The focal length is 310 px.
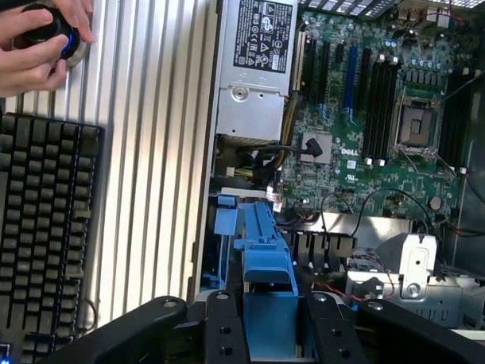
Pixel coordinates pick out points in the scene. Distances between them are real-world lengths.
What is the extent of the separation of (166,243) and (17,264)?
7.77 inches

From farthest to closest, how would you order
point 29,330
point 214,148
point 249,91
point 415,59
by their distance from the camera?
1. point 415,59
2. point 29,330
3. point 214,148
4. point 249,91

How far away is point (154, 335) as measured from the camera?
0.091 meters

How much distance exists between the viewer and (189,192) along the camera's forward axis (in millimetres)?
469

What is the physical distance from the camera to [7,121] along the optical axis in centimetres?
40.3

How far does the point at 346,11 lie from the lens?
448mm

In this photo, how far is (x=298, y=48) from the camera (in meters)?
0.440

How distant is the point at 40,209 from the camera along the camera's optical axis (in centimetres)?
41.0

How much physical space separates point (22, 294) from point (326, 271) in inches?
15.98

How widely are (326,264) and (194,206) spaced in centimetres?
20.3

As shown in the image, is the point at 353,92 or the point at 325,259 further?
the point at 353,92

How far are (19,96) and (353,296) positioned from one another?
0.526 m

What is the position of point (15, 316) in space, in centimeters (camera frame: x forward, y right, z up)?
(41.5, -30.9, -18.2)

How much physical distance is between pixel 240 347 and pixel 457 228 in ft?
1.759

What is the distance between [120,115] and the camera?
44.9 cm

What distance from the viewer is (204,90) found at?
0.461 meters

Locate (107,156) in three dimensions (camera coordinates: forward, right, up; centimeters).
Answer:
(45.1, -19.7, 3.6)

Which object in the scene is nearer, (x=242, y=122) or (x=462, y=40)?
(x=242, y=122)

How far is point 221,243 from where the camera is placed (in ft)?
1.125

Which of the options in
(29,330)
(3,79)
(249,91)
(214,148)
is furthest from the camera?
(29,330)

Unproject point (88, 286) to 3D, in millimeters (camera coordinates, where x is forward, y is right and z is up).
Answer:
(461, -231, -157)

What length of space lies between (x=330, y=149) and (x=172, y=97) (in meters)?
0.246

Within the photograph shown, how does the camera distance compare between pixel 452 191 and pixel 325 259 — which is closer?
pixel 325 259
